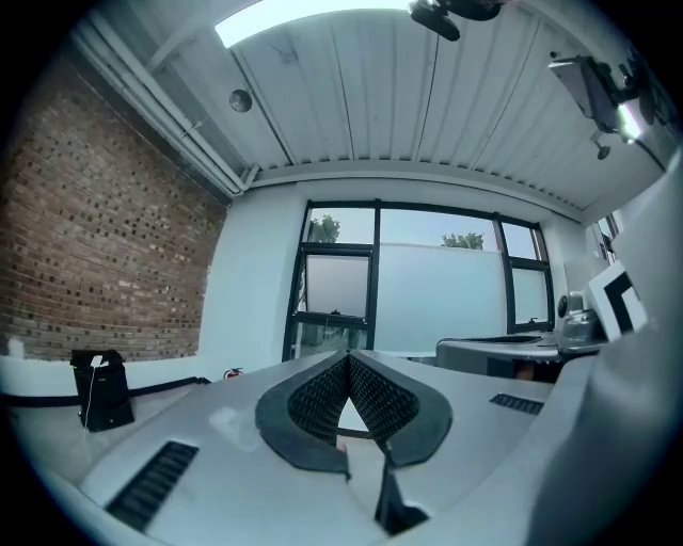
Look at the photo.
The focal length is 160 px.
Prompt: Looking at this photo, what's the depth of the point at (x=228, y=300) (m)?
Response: 1.60

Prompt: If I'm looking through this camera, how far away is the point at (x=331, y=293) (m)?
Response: 2.02

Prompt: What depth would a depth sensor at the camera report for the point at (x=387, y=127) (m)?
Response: 1.22

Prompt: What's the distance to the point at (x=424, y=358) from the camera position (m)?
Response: 1.46

